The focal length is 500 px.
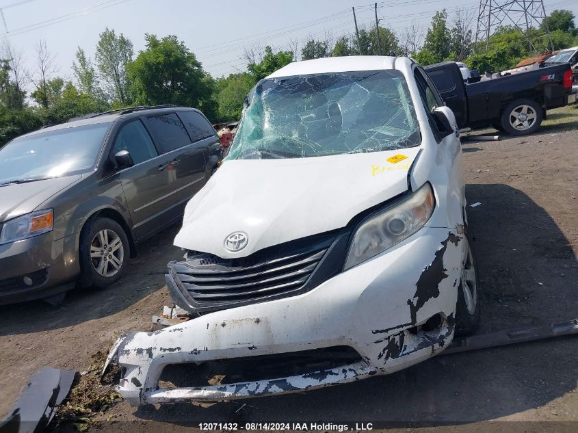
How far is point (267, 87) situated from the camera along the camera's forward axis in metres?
4.38

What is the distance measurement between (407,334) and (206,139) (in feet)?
19.2

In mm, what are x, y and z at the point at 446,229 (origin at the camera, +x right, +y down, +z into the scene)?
(857, 71, 2717)

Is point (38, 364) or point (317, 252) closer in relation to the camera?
point (317, 252)

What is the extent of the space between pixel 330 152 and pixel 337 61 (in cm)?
133

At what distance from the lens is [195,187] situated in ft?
23.5

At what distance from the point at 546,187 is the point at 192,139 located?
4.92 meters

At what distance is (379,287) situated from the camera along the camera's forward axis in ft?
8.01

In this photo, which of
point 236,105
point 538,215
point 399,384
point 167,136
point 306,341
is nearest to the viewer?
point 306,341

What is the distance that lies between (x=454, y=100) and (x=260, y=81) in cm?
718

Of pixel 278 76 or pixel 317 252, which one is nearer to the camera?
pixel 317 252

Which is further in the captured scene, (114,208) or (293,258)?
(114,208)

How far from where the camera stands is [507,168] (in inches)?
316

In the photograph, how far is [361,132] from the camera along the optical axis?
3617 millimetres

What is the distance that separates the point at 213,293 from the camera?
2.74 metres

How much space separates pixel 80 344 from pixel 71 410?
109cm

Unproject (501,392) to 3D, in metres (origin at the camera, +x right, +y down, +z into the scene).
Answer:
(1.15, 0.95, 2.68)

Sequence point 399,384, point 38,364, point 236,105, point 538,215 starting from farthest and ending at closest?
1. point 236,105
2. point 538,215
3. point 38,364
4. point 399,384

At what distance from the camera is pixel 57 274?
15.8 ft

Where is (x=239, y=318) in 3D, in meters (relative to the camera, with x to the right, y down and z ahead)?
(-0.25, 0.52, 2.54)

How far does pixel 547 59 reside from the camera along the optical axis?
20.8 m

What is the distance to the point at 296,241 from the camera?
2.66 m

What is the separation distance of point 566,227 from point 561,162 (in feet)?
10.6
